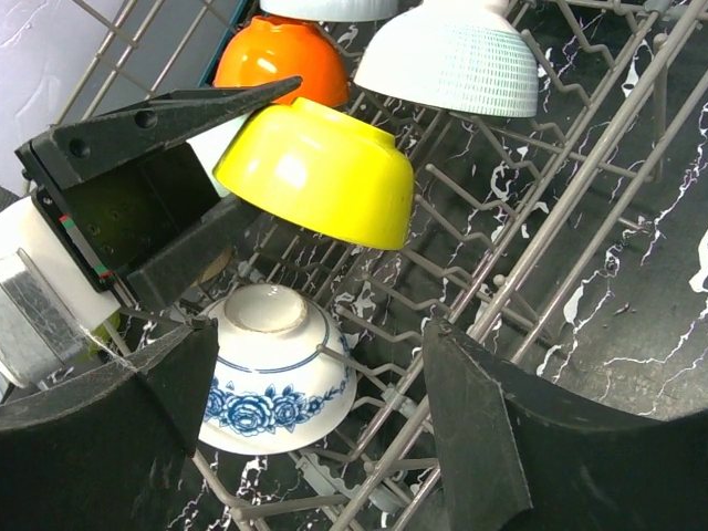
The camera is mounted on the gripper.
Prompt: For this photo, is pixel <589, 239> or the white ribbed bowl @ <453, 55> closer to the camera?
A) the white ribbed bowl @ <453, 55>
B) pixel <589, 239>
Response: A

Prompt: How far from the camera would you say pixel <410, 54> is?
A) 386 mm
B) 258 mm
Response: B

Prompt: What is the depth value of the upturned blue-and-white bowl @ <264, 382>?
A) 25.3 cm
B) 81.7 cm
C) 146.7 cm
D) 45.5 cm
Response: A

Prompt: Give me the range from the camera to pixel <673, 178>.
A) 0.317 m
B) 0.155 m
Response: A

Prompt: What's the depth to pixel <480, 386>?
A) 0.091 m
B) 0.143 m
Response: A

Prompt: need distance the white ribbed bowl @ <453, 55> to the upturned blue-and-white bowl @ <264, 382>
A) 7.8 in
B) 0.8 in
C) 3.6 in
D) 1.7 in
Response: A

